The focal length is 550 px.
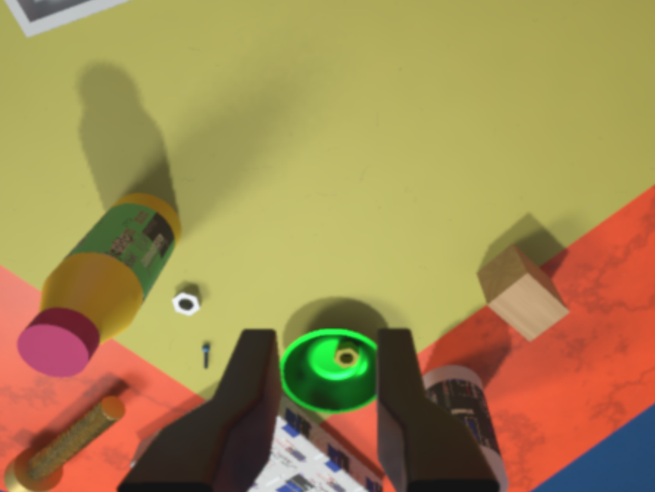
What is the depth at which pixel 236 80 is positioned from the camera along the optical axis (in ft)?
1.039

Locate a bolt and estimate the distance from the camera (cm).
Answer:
(40,467), 44.1 cm

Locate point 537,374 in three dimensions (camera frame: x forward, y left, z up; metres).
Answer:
(0.412, -0.163, -0.100)

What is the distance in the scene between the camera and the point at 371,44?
303 mm

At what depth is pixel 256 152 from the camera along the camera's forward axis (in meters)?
0.337

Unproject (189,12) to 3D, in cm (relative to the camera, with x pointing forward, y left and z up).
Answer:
(30.1, 7.1, 12.2)

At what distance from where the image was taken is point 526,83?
307 mm

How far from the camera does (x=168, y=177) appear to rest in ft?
1.140

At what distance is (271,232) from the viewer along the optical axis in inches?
14.26

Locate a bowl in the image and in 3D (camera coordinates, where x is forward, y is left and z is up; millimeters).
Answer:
[326,376], at (415, 0, -98)

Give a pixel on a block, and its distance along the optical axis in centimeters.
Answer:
(521,293), 33.1 centimeters

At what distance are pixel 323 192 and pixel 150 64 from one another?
0.119 metres

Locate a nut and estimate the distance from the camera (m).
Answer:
(349, 349), 0.391 m

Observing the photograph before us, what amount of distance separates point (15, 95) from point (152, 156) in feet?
0.253

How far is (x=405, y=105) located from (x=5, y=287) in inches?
11.51

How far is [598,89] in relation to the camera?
0.306 meters

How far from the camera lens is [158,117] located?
0.330 metres

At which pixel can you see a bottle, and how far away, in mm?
(100, 285), 276 mm
